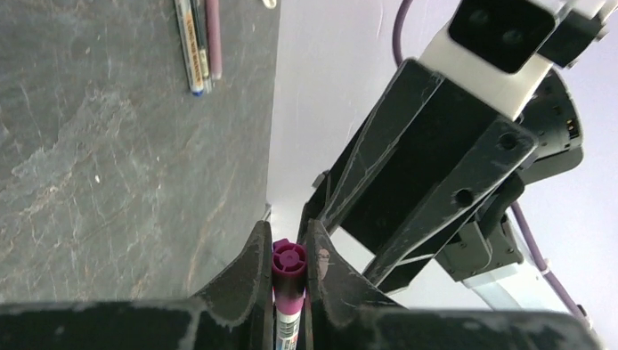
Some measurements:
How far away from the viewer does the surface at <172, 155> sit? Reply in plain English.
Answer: I'd say 32.2 centimetres.
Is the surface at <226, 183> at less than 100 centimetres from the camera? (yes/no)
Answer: Yes.
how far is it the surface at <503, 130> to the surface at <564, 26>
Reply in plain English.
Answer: 4.9 centimetres or so.
